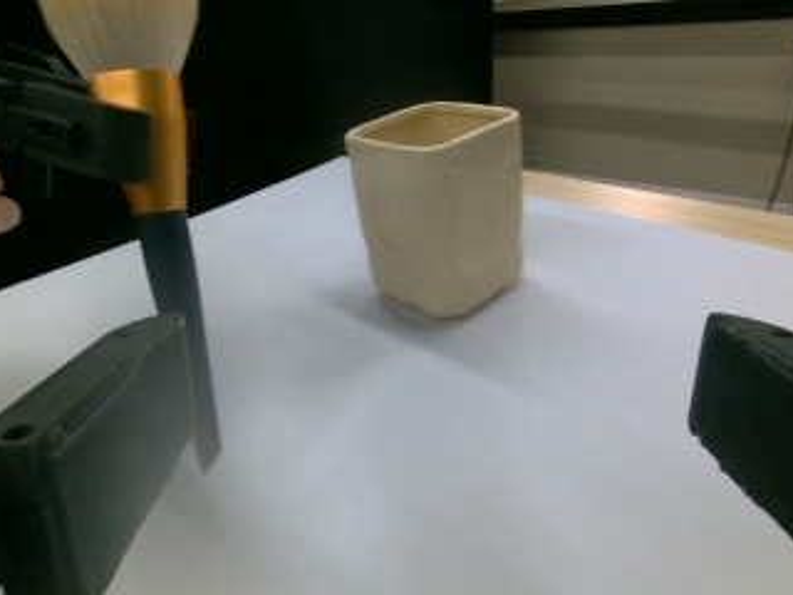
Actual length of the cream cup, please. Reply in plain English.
5.4in.
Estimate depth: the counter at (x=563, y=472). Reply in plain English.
It's roughly 8.7in from the lens.
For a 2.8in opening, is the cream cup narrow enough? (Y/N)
N
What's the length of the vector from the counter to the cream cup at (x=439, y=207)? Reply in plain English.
Straight line: 5.6in.
